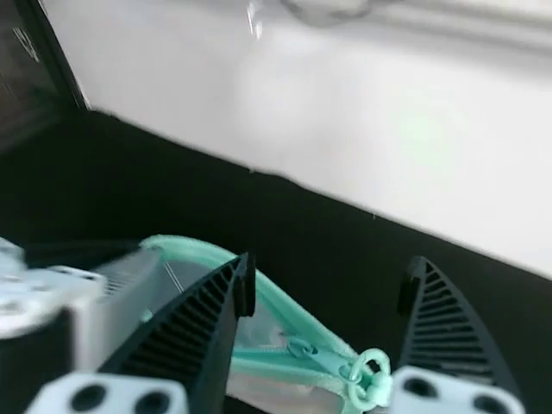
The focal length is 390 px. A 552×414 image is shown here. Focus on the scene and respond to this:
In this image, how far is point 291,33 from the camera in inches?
14.66

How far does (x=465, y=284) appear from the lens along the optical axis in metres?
0.42

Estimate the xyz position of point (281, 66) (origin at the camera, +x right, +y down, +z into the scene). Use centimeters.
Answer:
(-0.4, -14.7, 40.9)

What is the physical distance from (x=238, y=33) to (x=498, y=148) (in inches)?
10.95

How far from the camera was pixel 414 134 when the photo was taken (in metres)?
0.39

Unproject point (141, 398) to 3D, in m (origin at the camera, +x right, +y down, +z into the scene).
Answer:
(-0.026, 0.035, 0.071)

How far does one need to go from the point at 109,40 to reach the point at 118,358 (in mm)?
520

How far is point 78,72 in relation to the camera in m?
0.59

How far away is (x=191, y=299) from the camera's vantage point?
108 mm

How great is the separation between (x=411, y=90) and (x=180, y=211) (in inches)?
12.04

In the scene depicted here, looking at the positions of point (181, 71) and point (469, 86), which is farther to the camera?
point (181, 71)

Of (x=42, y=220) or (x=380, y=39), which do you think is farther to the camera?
(x=42, y=220)

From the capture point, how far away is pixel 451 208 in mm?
437

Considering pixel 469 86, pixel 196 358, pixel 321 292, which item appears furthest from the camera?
pixel 321 292

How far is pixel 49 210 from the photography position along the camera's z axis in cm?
49.7

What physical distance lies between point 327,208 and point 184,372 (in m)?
0.42

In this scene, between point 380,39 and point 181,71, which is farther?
point 181,71

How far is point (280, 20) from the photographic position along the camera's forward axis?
1.203 ft

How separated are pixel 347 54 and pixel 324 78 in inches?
1.49

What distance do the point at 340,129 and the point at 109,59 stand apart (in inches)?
13.13

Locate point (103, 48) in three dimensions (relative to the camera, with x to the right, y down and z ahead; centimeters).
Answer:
(-24.0, -21.0, 51.7)

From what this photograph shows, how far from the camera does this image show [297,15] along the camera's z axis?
0.35 metres

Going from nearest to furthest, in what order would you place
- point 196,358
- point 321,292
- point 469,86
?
1. point 196,358
2. point 469,86
3. point 321,292
